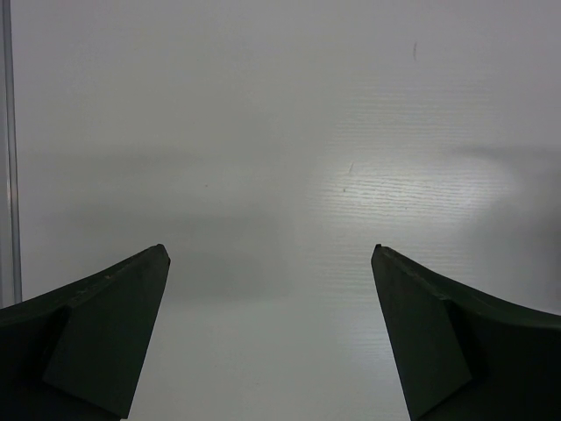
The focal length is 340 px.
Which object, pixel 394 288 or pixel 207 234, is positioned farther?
pixel 207 234

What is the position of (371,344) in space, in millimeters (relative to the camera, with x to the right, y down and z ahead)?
(78, 119, 306)

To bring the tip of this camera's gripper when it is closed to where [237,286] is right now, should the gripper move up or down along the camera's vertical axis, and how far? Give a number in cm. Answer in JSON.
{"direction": "down", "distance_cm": 4.7}

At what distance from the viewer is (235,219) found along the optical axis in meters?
0.30

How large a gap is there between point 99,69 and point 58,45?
39mm

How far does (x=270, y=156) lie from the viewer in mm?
294

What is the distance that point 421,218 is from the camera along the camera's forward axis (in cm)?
30.1

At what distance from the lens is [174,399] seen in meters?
0.30

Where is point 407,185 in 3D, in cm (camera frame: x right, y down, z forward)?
(10.8, -2.2, 29.9)

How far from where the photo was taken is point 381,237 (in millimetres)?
301

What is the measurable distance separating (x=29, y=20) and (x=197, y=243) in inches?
9.06

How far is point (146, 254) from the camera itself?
13.2 centimetres

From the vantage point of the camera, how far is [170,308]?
298 mm

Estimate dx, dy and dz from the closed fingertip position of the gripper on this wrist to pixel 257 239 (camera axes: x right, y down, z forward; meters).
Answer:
(-0.016, 0.006, 0.148)

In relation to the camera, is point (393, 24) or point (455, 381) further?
point (393, 24)

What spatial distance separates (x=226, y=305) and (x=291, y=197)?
0.11 meters

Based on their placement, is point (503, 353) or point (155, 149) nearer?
point (503, 353)

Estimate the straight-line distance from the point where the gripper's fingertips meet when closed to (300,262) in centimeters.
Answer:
15.4

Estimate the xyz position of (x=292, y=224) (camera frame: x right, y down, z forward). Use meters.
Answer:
(0.007, 0.012, 0.298)

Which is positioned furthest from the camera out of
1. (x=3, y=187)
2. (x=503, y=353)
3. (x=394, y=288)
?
(x=3, y=187)

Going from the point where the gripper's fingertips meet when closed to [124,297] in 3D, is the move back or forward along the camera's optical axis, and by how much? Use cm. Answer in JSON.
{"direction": "back", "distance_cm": 3.8}

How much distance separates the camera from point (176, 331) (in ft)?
0.98

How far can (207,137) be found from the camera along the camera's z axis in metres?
0.29

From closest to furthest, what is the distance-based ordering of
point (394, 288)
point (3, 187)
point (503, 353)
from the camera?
point (503, 353)
point (394, 288)
point (3, 187)

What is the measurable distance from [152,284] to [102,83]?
227 mm

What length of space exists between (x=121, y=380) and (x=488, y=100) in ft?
1.10
